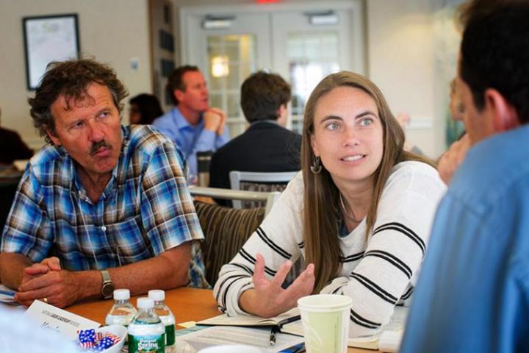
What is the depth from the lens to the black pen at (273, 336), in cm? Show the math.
Opposite edges: (274, 326), (272, 346)
Physical size across the line of sight: about 3.9 cm
Apparent size = sqrt((274 - 272)^2 + (346 - 326)^2) = 20 px
Focal length: about 700 px
Distance = focal length * physical size / apparent size = 700 * 3.9 / 20 = 136.5 cm
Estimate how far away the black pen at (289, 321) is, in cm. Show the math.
Opposite edges: (279, 324), (300, 316)
Physical size across the line of sight: about 4.8 cm
Apparent size = sqrt((300 - 279)^2 + (324 - 316)^2) = 22 px
Distance = focal length * physical size / apparent size = 700 * 4.8 / 22 = 152.7 cm
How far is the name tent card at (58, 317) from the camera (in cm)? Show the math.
Opposite edges: (31, 303), (98, 328)
Physical size across the line of sight: about 15.1 cm
Apparent size = sqrt((98 - 31)^2 + (328 - 303)^2) = 72 px
Distance = focal length * physical size / apparent size = 700 * 15.1 / 72 = 146.8 cm
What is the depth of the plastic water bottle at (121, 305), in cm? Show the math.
Opposite edges: (125, 288), (125, 326)
Physical size across the line of sight: about 7.9 cm
Apparent size = 326 - 288 = 38 px
Distance = focal length * physical size / apparent size = 700 * 7.9 / 38 = 145.5 cm
